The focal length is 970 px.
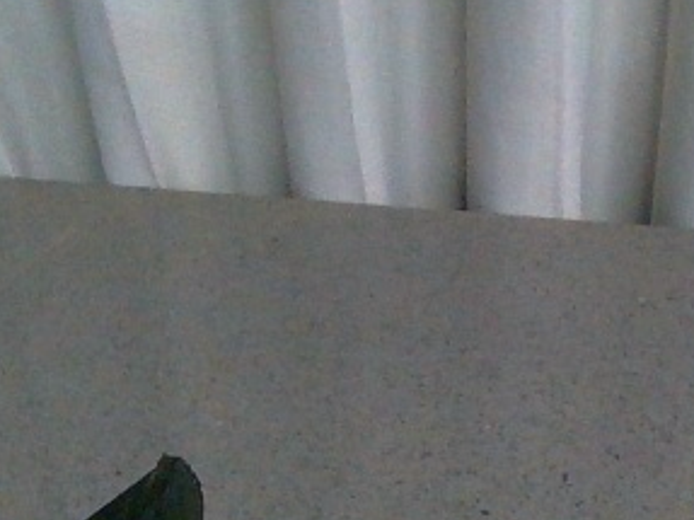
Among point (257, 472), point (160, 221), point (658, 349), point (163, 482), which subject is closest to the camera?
point (163, 482)

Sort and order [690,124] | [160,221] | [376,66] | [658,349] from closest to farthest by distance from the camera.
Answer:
[658,349], [690,124], [376,66], [160,221]

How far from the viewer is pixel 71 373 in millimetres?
538

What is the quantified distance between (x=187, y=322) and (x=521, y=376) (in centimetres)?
19.8

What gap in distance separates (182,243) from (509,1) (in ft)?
0.881

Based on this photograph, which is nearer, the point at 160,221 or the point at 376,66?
the point at 376,66

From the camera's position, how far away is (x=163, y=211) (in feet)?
2.374

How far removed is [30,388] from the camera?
1.736 ft

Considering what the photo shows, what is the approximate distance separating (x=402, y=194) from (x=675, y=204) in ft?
0.643

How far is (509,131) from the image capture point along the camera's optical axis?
2.075 feet

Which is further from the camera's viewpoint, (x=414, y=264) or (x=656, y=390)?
(x=414, y=264)

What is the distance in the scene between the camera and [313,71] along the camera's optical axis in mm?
646

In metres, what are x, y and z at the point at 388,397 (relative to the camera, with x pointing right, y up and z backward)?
(0.022, -0.071, -0.499)

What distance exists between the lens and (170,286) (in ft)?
2.032

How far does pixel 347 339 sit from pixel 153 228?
206 millimetres

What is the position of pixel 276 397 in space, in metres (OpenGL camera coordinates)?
(-0.035, -0.071, -0.506)

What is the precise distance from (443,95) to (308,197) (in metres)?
0.126

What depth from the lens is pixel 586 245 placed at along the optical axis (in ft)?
2.100

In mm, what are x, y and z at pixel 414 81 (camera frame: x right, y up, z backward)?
(47, 121, -661)

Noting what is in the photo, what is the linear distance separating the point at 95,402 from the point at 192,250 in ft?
0.566

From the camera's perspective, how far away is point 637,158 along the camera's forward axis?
0.652 meters

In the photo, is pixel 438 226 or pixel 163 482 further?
pixel 438 226

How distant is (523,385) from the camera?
0.499m
